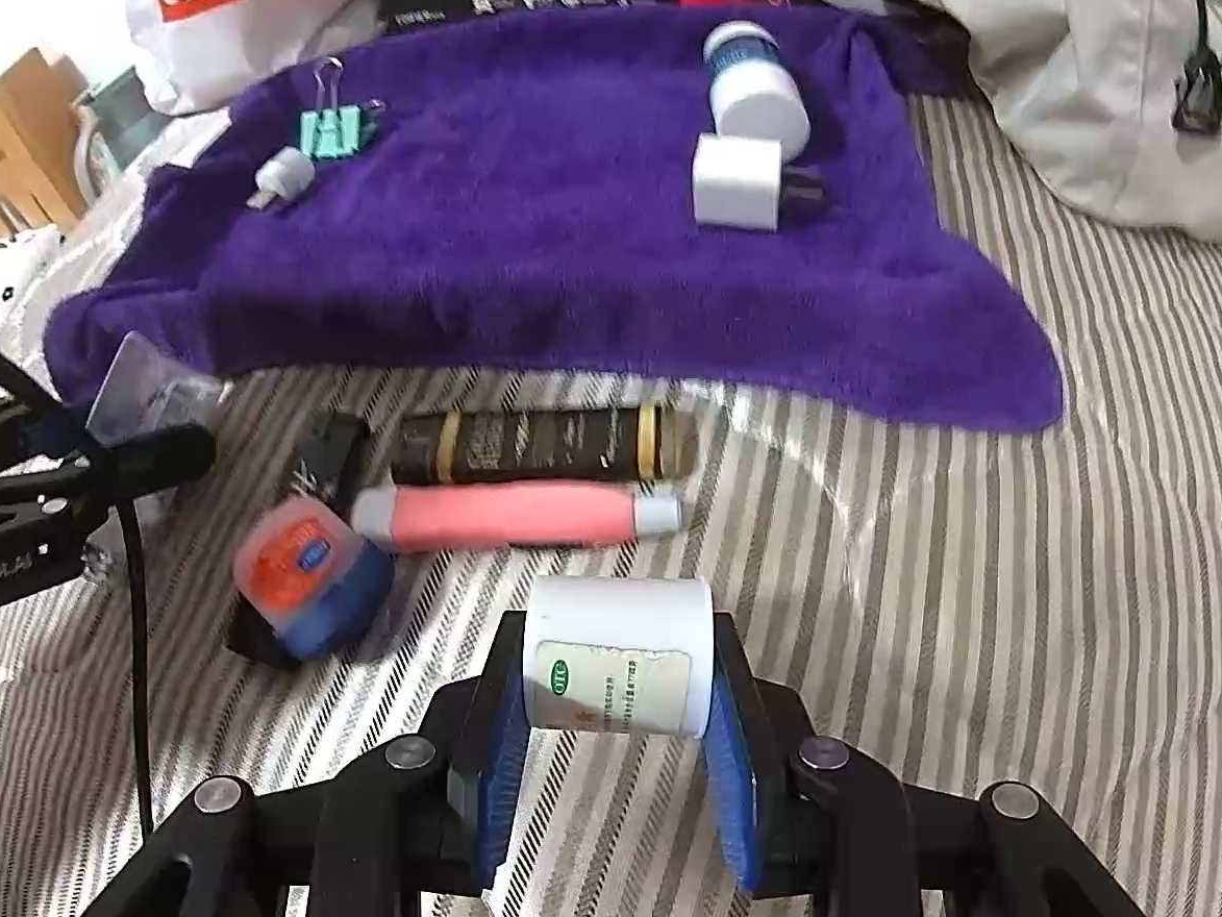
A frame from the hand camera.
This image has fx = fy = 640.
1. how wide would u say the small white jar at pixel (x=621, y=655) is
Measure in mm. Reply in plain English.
To fit around the small white jar at pixel (x=621, y=655), the fingers should spread 30 mm.
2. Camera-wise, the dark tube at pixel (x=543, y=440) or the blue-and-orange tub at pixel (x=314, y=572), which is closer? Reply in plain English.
Checking the dark tube at pixel (x=543, y=440) against the blue-and-orange tub at pixel (x=314, y=572), the one with less depth is the blue-and-orange tub.
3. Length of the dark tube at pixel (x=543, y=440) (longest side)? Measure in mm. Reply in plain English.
The physical length of the dark tube at pixel (x=543, y=440) comes to roughly 85 mm.
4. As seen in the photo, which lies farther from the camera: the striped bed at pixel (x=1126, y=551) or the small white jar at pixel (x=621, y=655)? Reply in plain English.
Of the pair the striped bed at pixel (x=1126, y=551) and the small white jar at pixel (x=621, y=655), the one farther out is the striped bed.
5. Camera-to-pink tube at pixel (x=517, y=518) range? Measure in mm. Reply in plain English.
The scene depth at the pink tube at pixel (x=517, y=518) is 158 mm.
